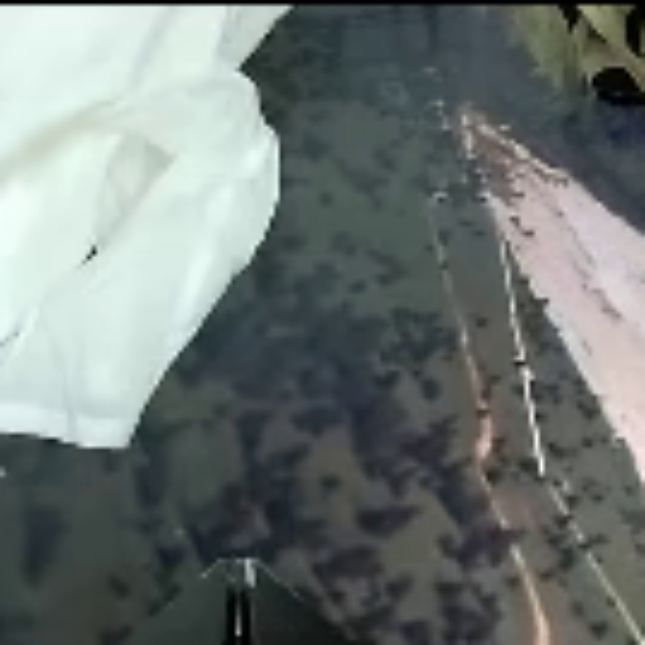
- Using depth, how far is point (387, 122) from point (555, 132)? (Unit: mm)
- Around 84 mm
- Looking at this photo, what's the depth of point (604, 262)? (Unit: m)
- Around 0.537 m
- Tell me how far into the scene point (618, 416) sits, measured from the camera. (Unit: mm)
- Around 489 mm
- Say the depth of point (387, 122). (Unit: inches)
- Around 23.4 in
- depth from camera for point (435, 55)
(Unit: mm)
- Around 622 mm
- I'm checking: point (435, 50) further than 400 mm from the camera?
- Yes
